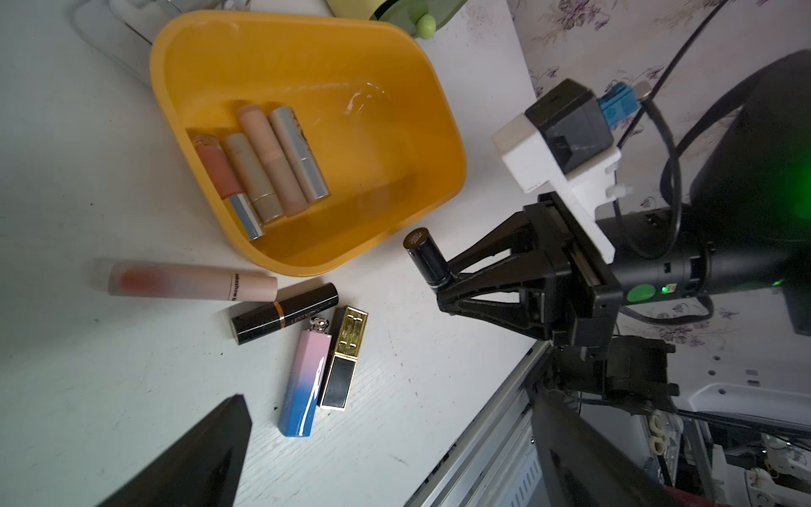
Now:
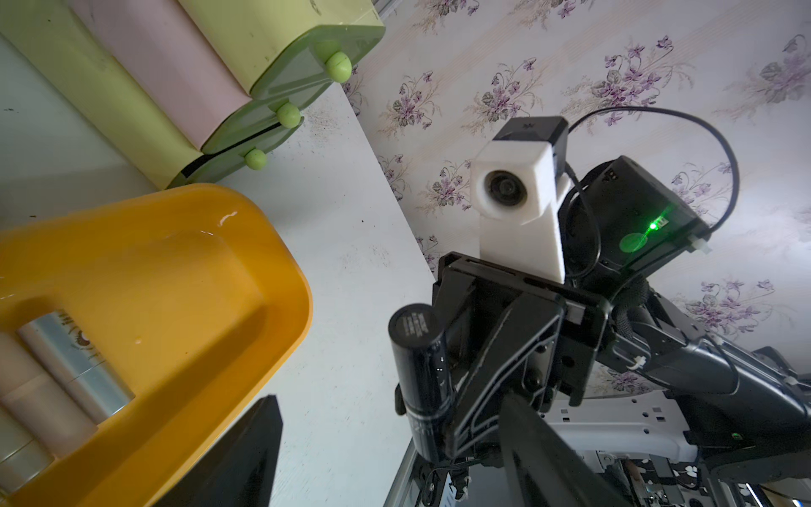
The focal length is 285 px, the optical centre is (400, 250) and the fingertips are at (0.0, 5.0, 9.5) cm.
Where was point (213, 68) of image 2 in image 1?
out of view
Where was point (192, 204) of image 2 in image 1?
[382, 46]
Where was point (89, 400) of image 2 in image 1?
[304, 182]
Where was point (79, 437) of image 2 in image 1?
[299, 206]
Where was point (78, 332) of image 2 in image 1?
[301, 129]
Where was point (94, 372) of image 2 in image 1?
[309, 161]
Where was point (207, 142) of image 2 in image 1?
out of view
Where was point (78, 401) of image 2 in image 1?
[299, 180]
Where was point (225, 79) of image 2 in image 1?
out of view
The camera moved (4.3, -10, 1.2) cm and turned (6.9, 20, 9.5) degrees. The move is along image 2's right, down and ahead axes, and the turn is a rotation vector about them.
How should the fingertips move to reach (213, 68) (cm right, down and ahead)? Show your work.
In image 1: out of view, so can't triangulate
Depth ≈ 20.5 cm
Right of the camera ≈ -13.5 cm
Down from the camera ≈ -12.3 cm
From the fingertips = (right, down, depth) - fingertips = (-13.5, -12.3, 20.5) - (0.0, 5.0, 9.5) = (-13.5, -17.3, 11.0) cm
Between the fingers? no
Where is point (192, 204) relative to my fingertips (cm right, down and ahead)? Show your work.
In image 1: (382, 46)
Lens distortion: small, but non-square pixels can throw off triangulation
Depth ≈ 26.0 cm
Right of the camera ≈ -19.0 cm
Down from the camera ≈ -3.9 cm
From the fingertips = (right, down, depth) - fingertips = (-19.0, -3.9, 26.0) - (0.0, 5.0, 9.5) = (-19.0, -8.9, 16.5) cm
Between the fingers? no
